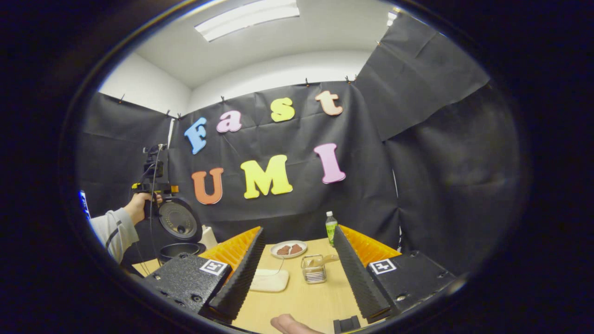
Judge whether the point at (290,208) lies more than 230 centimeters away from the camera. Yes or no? no
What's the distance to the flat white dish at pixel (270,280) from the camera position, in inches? 15.0 inches
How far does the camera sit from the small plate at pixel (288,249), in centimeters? 69.3 centimeters
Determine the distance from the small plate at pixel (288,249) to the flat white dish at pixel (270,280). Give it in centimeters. 31.8 centimeters
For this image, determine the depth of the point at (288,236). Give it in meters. 0.930 meters
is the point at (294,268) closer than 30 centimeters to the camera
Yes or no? no
